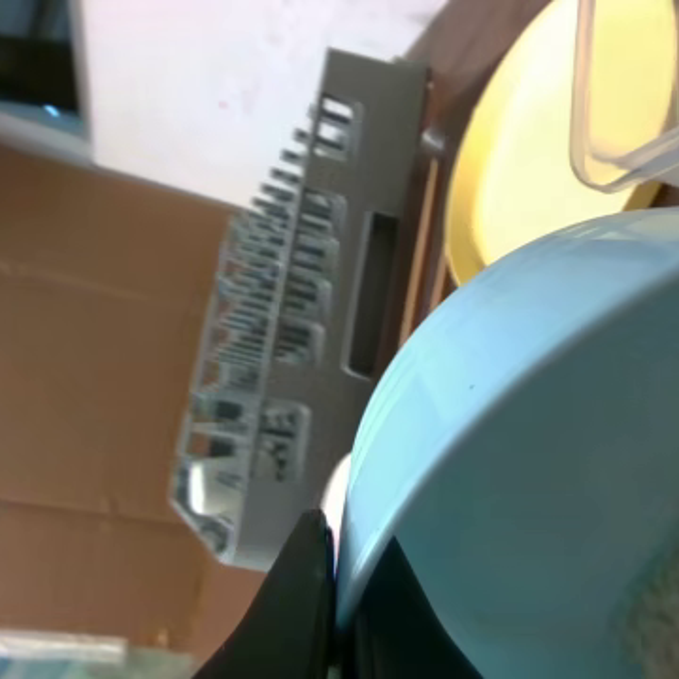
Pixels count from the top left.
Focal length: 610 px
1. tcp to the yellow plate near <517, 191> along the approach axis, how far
~309 mm
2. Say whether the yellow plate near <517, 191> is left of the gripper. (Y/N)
N
